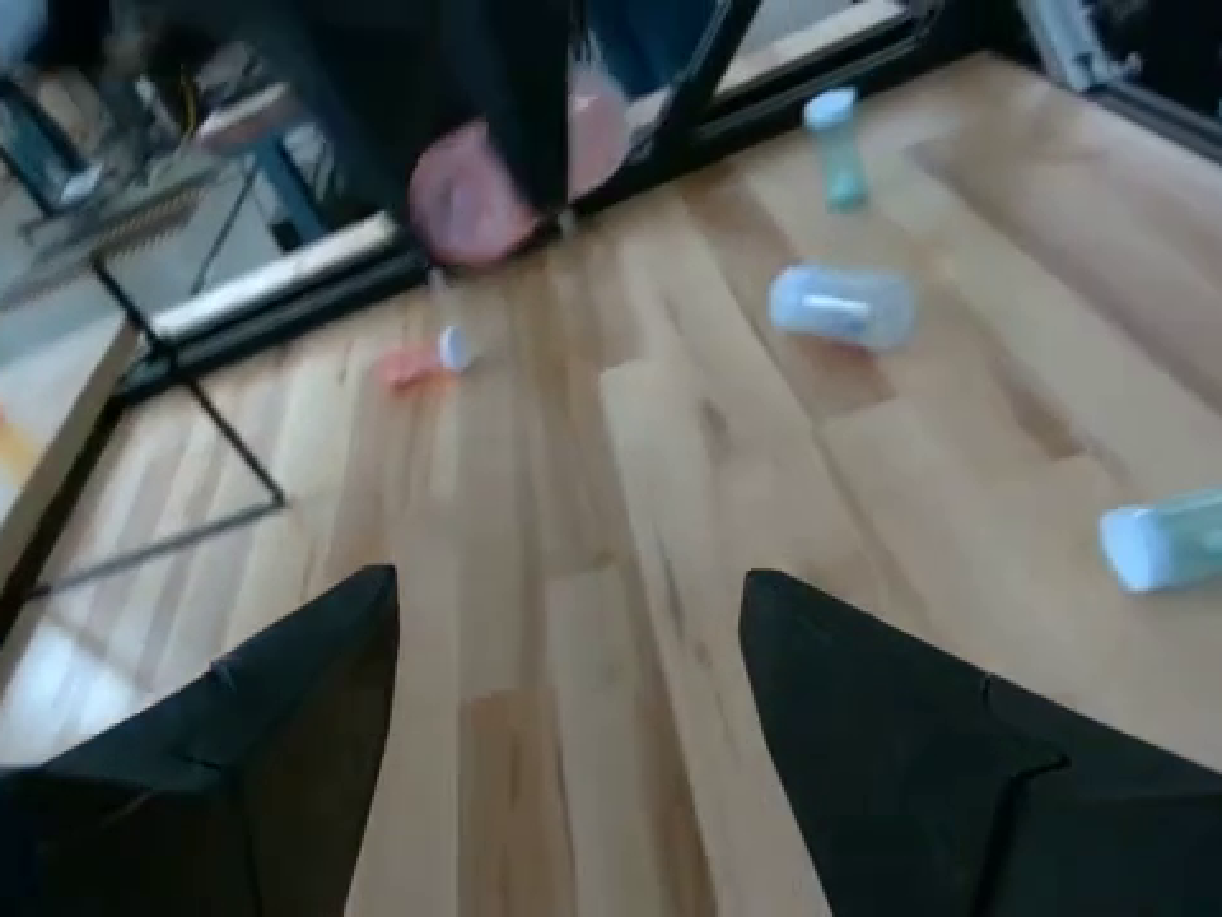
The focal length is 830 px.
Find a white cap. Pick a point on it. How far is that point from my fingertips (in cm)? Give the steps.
Where the fingertips would meet: at (588, 610), depth ≈ 11.0 cm
White cap: at (1131, 533), depth ≈ 25.7 cm
Forward = object depth − fingertip depth = 25.7 − 11.0 = 14.7 cm
Right of the fingertips ≈ 18.5 cm
Down from the fingertips ≈ 0.2 cm
Distance = √(forward² + right² + down²) = √(14.7² + 18.5² + 0.2²) = 23.6 cm
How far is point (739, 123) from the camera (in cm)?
58.6
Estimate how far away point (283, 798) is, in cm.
6.4
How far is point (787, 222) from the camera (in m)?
0.50
